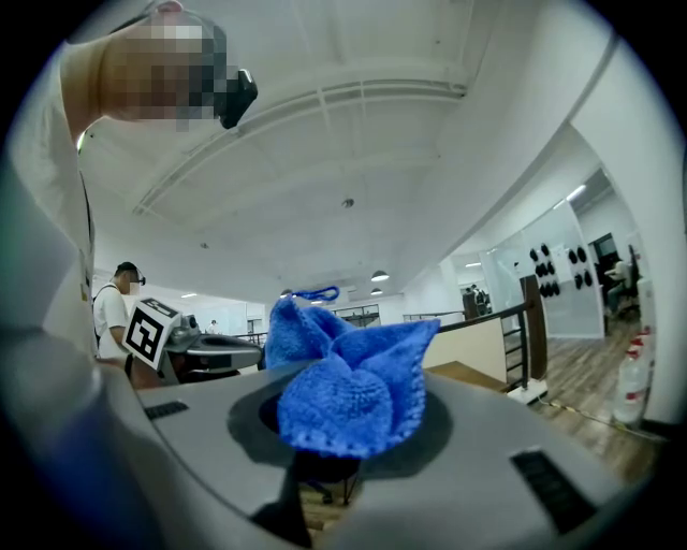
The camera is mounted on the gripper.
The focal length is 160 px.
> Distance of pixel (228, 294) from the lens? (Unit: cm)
437.7 cm from the camera.
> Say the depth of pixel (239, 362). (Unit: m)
0.170 m.
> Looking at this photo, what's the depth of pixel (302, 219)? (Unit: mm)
3411 mm.
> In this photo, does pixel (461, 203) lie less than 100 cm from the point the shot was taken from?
No
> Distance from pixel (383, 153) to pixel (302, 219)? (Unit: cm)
Straight line: 211.8 cm.
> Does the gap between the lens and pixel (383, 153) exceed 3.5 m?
No
